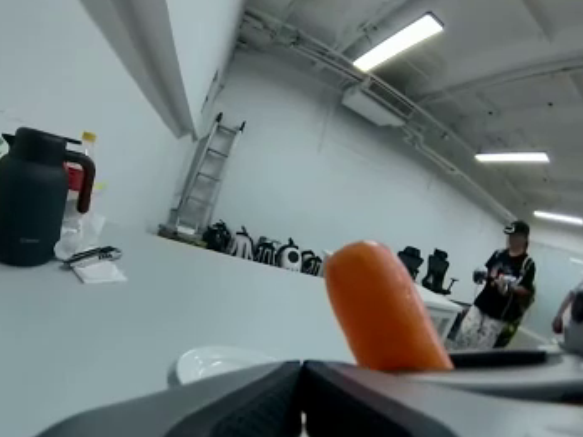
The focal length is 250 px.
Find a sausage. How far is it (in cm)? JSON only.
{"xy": [384, 305], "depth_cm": 11.2}
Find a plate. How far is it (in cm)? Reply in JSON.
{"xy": [230, 362], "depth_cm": 30.3}
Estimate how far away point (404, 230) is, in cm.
438.8
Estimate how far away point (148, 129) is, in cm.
142.9
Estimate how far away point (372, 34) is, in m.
2.35
